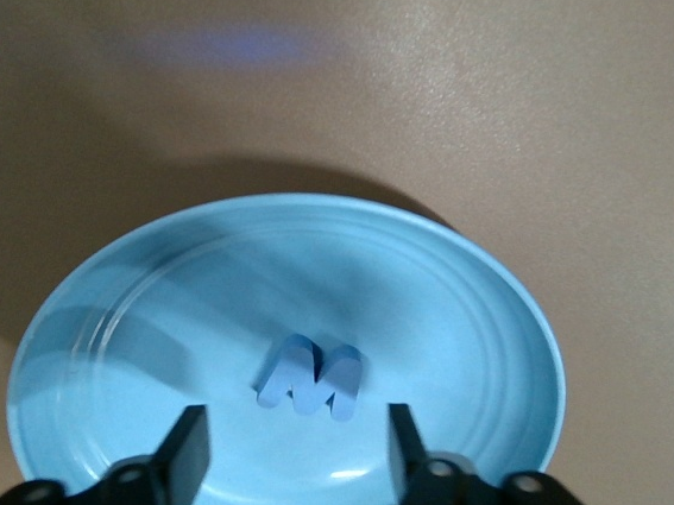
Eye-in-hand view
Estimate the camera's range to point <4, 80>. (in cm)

12.8 cm.

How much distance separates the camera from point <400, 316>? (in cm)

17.0 cm.

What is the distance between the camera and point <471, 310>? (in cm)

16.7 cm.

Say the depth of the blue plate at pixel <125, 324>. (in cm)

15.9 cm.

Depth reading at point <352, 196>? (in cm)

15.2 cm.

